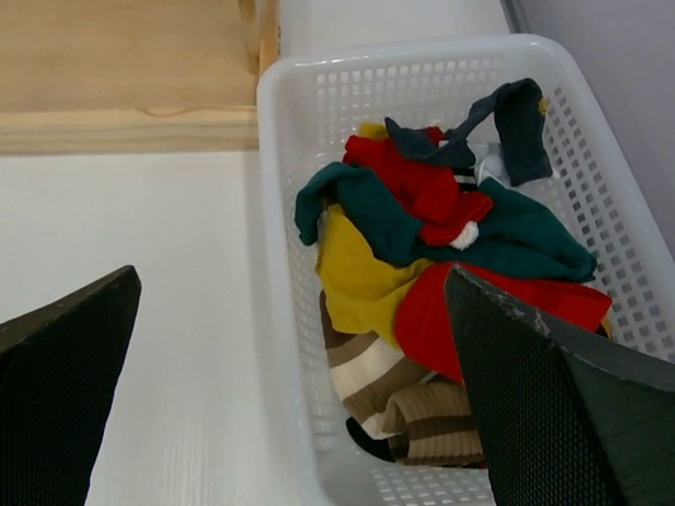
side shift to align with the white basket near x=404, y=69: 9.3 centimetres to the right.
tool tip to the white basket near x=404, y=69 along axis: 28.4 centimetres.
